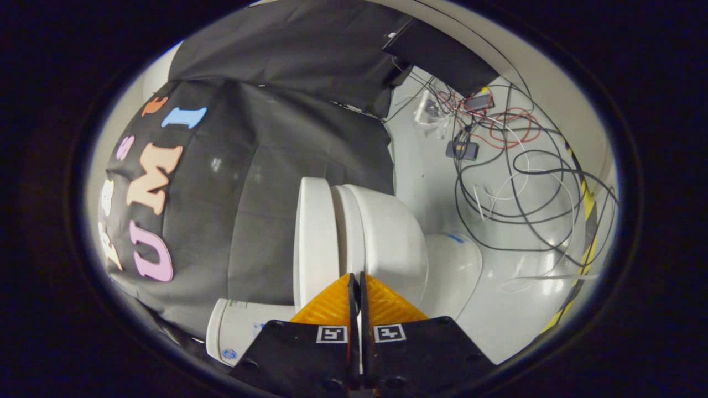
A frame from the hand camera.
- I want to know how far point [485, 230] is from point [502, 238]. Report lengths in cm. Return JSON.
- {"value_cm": 6}
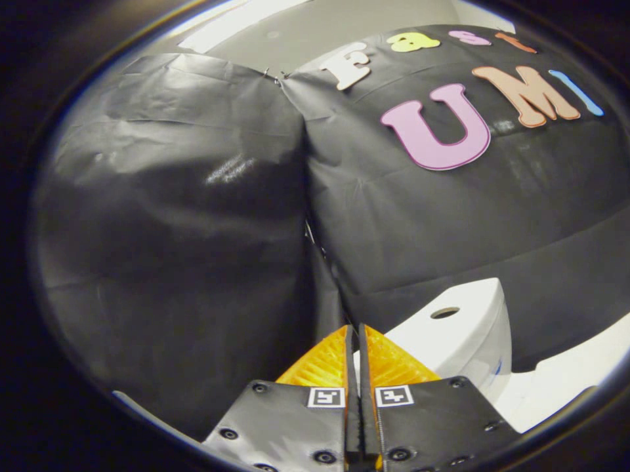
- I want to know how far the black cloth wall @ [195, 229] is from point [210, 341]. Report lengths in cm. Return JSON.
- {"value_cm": 25}
